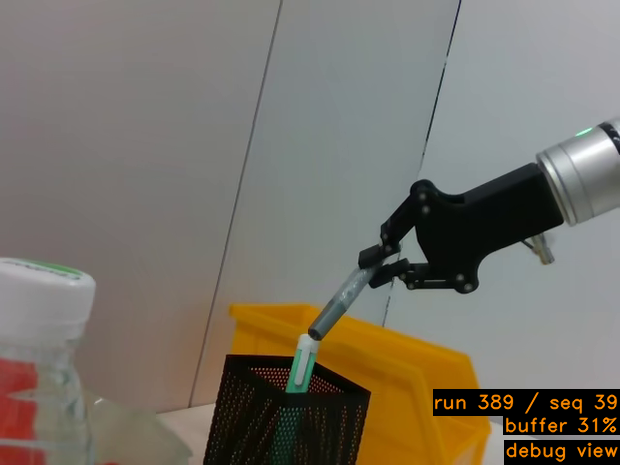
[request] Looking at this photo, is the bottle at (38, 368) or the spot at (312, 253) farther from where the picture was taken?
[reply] the spot at (312, 253)
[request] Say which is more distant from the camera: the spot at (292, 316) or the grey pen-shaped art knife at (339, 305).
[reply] the spot at (292, 316)
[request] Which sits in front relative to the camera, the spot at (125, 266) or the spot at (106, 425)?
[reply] the spot at (106, 425)
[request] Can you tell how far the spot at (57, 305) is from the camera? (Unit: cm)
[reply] 16.3 cm
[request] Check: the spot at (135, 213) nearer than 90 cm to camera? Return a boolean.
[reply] true
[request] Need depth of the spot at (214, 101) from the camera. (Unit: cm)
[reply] 54.0 cm
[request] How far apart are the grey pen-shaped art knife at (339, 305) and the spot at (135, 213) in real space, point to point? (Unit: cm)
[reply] 19.3 cm
